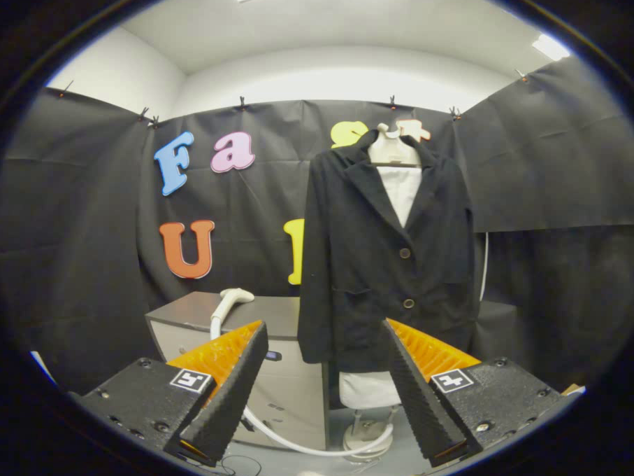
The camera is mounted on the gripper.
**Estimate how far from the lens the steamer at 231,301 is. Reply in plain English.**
The distance between the lens and the steamer at 231,301 is 57.1 centimetres.

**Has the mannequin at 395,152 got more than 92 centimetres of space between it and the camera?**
No.

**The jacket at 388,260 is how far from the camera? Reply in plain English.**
The camera is separated from the jacket at 388,260 by 45.3 centimetres.

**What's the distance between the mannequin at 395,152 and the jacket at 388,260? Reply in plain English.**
distance from the mannequin at 395,152 to the jacket at 388,260 is roughly 32.4 centimetres

